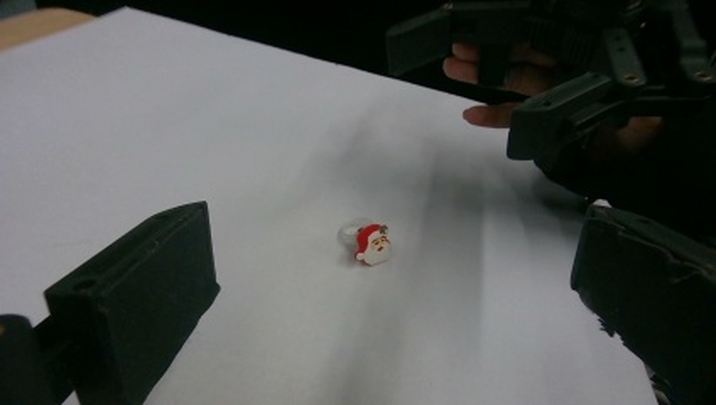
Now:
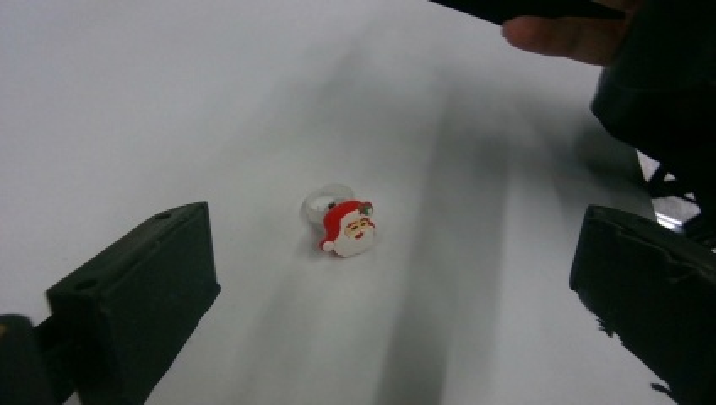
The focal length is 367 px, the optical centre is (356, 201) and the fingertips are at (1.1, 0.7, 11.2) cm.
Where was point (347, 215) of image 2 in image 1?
[371, 234]
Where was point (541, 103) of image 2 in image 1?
[505, 158]
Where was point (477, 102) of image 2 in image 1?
[456, 159]
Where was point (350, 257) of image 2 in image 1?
[375, 265]
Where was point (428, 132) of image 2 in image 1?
[421, 181]
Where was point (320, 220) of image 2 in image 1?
[353, 240]
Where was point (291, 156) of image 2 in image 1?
[326, 201]
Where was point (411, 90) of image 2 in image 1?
[406, 153]
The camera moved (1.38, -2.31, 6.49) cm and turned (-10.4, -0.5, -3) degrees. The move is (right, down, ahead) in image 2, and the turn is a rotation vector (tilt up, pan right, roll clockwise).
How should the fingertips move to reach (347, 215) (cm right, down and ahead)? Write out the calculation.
Same point in image 1: (371, 234)
Lens distortion: small
With the camera's turn undone = (371, 234) rotated by (10.4, 0.5, 3) degrees = (374, 168)
Parallax in y = 168 - 215 = -47 px
Pixels from centre = 168 - 201 = -33 px
Depth = (focal length * move down - pixels from centre * move ahead) / parallax = (367 * (-2.31) - (-33) * 6.49) / (-47) = (-847.77 - (-214.17)) / (-47) = -633.6 / (-47) = 13.5 cm
Right of the camera = (x - centre x) * depth / focal length = (347 - 356) * 13.5 / 367 = -0.3 cm
Down from the camera = (y - centre y) * depth / focal length = (215 - 201) * 13.5 / 367 = 0.5 cm
From the fingertips = (right, down, depth) - fingertips = (-0.3, 0.5, 13.5) - (1.1, 0.7, 11.2) = (-1.4, -0.2, 2.3) cm
Would closing now pinch that exact spot? no
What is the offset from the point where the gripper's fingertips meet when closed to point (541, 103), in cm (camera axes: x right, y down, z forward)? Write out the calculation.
Same point in image 1: (505, 158)
Lens distortion: small
With the camera's turn undone = (505, 158) rotated by (10.4, 0.5, 3) degrees = (518, 96)
Parallax in x = 518 - 541 = -23 px
Pixels from centre = 518 - 356 = 162 px
Depth = (focal length * move right - pixels from centre * move ahead) / parallax = (367 * 1.38 - 162 * 6.49) / (-23) = (506.46 - 1051.38) / (-23) = -544.92 / (-23) = 23.7 cm
Right of the camera ~ 12.1 cm
Down from the camera ~ -6.4 cm
From the fingertips = (right, down, depth) - fingertips = (12.1, -6.4, 23.7) - (1.1, 0.7, 11.2) = (11.0, -7.1, 12.5) cm
Would closing now pinch that exact spot? no
